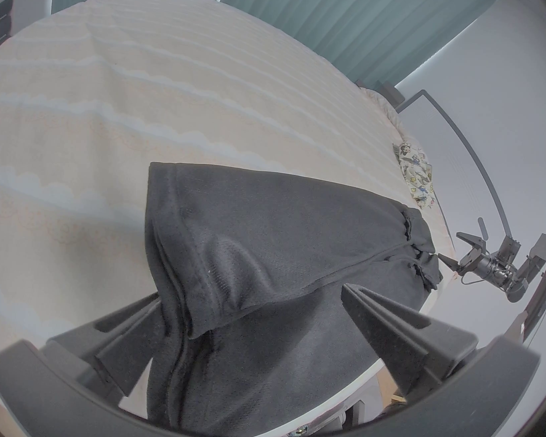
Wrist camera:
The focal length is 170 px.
Prompt: For this image, determine the depth of the surface at (x=256, y=68). [cm] Number only.
Response: 24.8

Prompt: In this picture, how far from the camera is the surface at (x=312, y=62), in cm? Number only.
Response: 57.1

Prompt: i need the depth for the surface at (x=343, y=335)
[cm] Number only.
Response: 14.2

Prompt: Straight-line distance, the surface at (x=312, y=62) to the surface at (x=343, y=335), in cm? Number only.
Response: 90.1

Prompt: Give me the depth of the surface at (x=145, y=62). [cm] Number only.
Response: 12.2

